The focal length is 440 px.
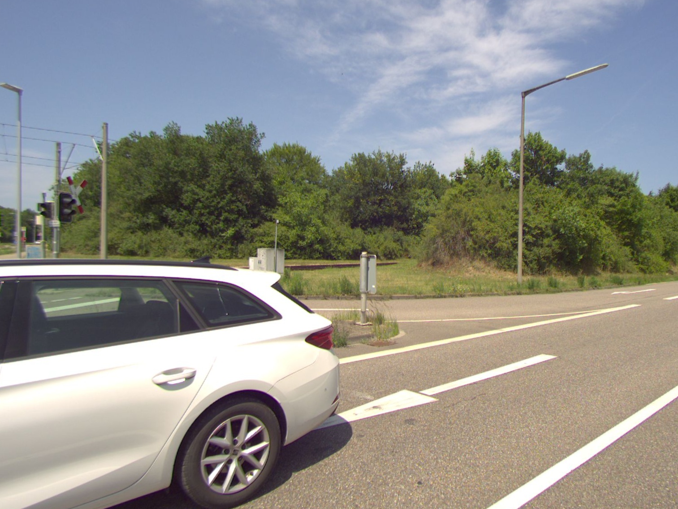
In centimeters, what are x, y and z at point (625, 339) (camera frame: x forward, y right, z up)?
(781, 524, -149)

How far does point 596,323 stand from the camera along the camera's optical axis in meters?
9.90

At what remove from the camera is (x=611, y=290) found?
1934 cm

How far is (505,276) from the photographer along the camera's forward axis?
24.4 meters

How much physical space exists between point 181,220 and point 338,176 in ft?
105

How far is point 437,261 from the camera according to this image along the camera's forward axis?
28.3 m

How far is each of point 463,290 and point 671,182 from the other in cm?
5205

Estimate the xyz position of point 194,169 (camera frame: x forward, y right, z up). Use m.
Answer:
(44.36, -13.98, 7.96)

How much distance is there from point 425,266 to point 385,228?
27.4 meters

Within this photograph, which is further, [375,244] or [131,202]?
[375,244]

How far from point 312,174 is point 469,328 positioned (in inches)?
1951

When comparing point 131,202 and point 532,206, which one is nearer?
point 532,206

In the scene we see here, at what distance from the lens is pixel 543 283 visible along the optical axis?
65.7ft

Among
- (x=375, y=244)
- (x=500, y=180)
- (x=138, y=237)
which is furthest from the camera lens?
(x=375, y=244)

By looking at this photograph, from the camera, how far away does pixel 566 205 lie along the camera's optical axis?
25.7 m

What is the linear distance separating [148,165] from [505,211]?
1381 inches

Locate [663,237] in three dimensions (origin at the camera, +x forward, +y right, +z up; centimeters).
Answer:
(3587, 2745, 138)

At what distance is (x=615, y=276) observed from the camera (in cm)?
2594

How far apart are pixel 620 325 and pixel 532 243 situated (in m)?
17.6

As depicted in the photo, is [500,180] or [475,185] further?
[500,180]

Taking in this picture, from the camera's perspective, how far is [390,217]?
184ft

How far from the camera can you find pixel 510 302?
47.5ft

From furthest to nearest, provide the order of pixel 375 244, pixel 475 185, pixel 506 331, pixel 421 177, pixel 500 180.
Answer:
pixel 421 177 > pixel 375 244 > pixel 500 180 > pixel 475 185 > pixel 506 331
